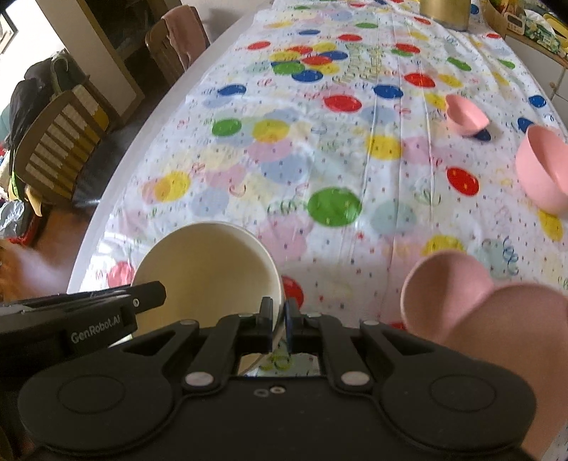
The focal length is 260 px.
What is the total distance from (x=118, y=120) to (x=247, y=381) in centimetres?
214.4

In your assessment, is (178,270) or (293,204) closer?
(178,270)

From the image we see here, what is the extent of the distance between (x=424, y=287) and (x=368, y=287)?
0.060 metres

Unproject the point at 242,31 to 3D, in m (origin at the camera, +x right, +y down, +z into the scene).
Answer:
(-0.088, -0.515, 0.493)

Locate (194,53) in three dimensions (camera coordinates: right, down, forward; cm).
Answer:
(-36.7, -81.4, 89.2)

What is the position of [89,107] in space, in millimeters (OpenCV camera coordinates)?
(-1284, -910, 1281)

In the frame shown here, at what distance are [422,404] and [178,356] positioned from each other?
6.6cm

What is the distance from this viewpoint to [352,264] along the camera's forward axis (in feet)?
0.741

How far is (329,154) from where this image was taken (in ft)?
0.916

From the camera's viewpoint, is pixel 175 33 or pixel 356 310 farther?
pixel 175 33

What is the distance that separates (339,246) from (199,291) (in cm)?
12.7

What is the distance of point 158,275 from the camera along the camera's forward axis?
0.176 meters

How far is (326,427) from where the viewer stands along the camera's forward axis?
0.042 meters

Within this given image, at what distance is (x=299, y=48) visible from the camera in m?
0.398

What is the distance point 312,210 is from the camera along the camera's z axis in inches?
10.03

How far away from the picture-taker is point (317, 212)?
0.253 meters

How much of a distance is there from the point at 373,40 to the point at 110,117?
1.871 m

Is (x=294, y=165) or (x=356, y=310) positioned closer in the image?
(x=356, y=310)

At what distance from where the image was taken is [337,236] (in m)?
0.240

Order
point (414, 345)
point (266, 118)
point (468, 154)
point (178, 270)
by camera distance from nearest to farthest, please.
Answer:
point (414, 345) < point (178, 270) < point (468, 154) < point (266, 118)

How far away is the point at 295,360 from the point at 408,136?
27.2cm

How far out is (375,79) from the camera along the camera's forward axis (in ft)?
1.064

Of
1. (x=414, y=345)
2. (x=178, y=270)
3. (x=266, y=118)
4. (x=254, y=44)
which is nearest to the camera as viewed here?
(x=414, y=345)
